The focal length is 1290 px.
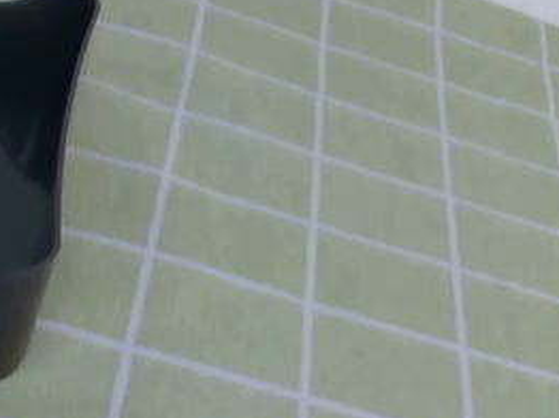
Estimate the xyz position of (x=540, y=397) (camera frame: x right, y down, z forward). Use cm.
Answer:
(8.4, 6.1, 41.5)

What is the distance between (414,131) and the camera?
1.736 ft

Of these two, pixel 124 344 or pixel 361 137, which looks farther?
pixel 361 137

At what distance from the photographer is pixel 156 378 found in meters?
0.360

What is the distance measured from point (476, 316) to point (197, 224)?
0.100 metres

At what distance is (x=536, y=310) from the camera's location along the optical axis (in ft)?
1.492

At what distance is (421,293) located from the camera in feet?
1.439

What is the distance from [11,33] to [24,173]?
0.174 ft

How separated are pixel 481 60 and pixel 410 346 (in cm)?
22.6

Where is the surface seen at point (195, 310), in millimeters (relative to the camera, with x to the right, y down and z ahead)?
(-26, 31, 389)

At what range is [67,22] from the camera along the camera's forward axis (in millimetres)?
438

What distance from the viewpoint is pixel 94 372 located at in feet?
1.160

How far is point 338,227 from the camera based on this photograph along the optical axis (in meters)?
0.454

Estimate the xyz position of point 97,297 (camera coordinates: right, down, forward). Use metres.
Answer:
(-0.054, 0.026, 0.379)

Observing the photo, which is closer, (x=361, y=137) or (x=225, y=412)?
(x=225, y=412)

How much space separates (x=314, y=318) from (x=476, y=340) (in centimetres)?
5.9

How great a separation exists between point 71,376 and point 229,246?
9.0 centimetres

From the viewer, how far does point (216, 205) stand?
43.9cm

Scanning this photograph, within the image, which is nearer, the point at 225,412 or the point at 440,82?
the point at 225,412

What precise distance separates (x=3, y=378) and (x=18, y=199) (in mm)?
81

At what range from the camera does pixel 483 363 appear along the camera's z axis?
0.419 m
